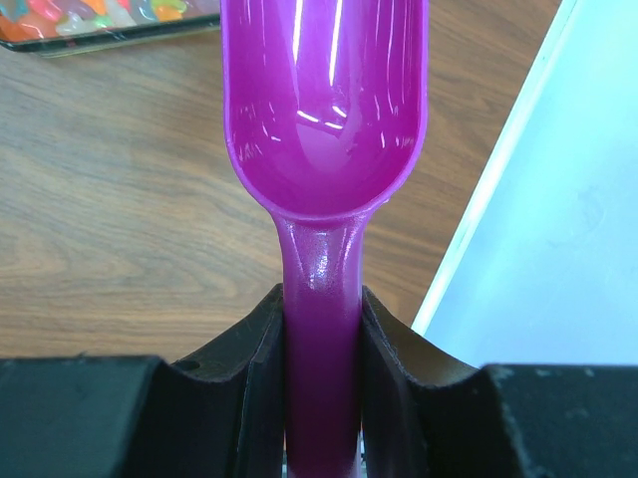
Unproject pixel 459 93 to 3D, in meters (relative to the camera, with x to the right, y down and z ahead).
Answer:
(0.119, -0.137, 0.351)

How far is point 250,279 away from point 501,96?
28.9 centimetres

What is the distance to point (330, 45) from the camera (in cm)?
12.0

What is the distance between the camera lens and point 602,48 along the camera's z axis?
368mm

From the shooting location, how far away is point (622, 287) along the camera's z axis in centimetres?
30.3

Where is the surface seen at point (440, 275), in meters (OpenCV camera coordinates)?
(0.121, 0.032, 0.420)

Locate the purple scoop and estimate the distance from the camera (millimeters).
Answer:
(324, 119), 123 millimeters

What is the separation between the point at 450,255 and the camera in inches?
16.33

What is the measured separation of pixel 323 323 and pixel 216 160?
0.225m

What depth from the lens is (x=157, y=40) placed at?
10.26 inches

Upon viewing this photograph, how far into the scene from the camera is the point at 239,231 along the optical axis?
1.072 ft

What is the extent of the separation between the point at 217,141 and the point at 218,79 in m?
0.045

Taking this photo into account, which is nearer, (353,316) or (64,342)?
(353,316)

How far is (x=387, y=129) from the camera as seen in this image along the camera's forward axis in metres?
0.118

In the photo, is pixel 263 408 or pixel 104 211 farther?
pixel 104 211

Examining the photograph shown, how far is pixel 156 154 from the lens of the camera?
0.936ft

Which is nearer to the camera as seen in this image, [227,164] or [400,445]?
[400,445]

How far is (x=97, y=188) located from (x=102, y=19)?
11.1 cm
